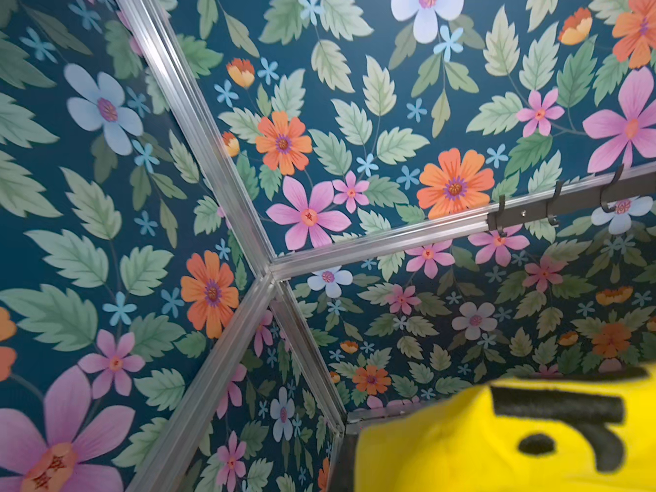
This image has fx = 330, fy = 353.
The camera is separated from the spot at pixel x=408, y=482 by 7 centimetres.
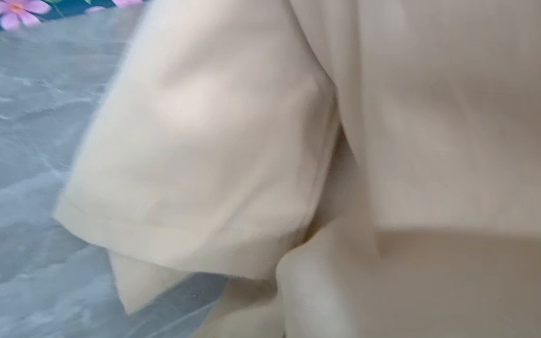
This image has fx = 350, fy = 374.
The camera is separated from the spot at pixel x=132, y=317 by 25 centimetres.
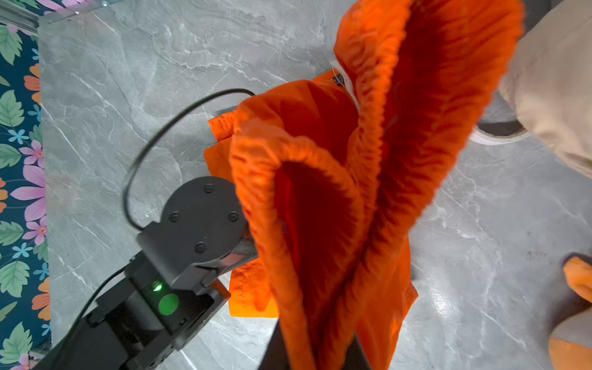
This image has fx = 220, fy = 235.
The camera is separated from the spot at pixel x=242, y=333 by 40 centimetres.
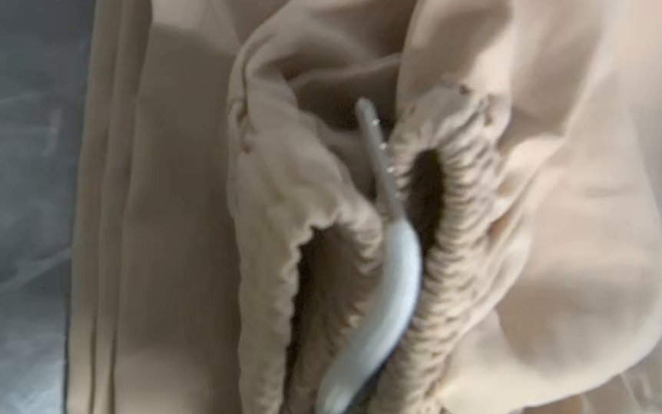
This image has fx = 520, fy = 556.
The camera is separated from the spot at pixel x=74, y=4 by 11 centimetres.
